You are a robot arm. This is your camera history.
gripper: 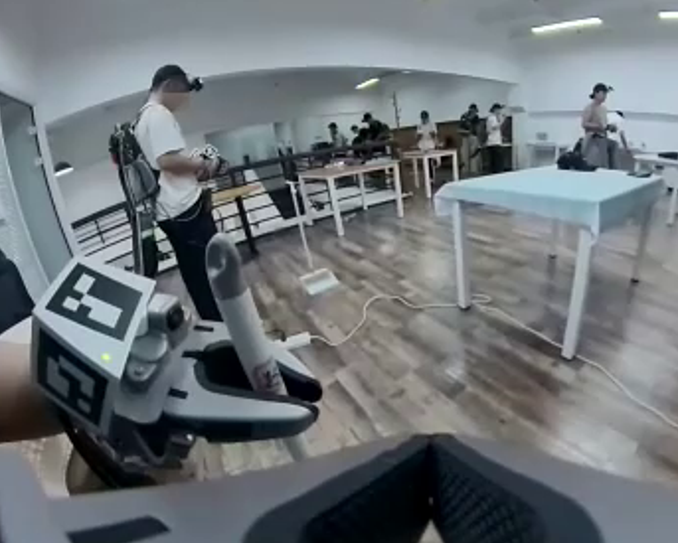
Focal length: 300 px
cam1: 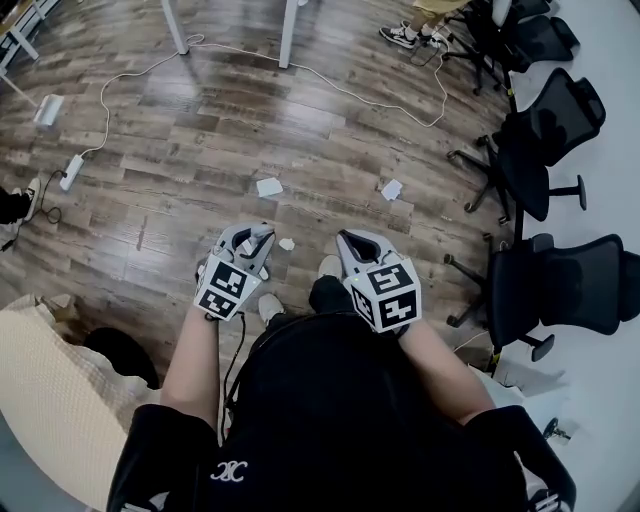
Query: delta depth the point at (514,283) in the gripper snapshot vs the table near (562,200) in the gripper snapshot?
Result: around 0.91 m
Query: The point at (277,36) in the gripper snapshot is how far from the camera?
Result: around 3.31 m
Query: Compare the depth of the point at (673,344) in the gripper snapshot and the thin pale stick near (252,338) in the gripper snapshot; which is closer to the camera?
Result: the thin pale stick near (252,338) in the gripper snapshot
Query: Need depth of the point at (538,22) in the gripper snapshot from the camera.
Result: around 3.78 m
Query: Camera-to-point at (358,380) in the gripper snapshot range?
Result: around 1.37 m
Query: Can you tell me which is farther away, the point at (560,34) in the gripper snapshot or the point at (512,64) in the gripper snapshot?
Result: the point at (512,64) in the gripper snapshot
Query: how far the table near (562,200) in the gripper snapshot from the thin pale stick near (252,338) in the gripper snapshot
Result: around 1.12 m
